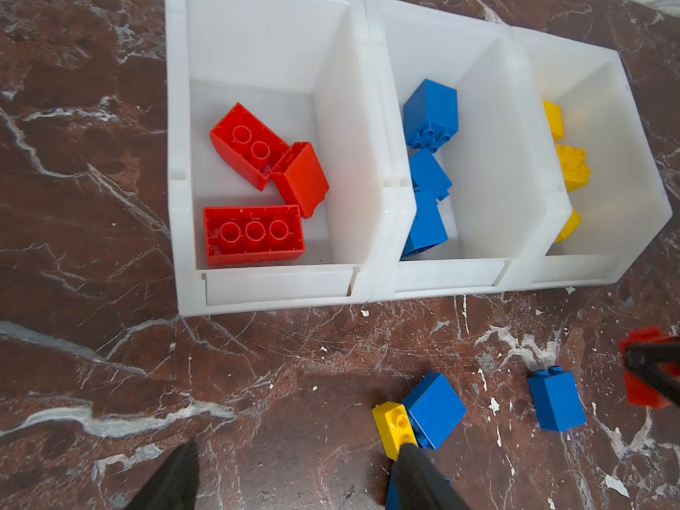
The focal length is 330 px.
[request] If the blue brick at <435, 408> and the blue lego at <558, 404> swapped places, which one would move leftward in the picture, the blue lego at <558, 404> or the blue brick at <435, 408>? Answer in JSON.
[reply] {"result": "the blue lego"}
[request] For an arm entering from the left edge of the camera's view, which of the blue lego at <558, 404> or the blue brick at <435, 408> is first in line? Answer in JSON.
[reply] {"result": "the blue brick"}
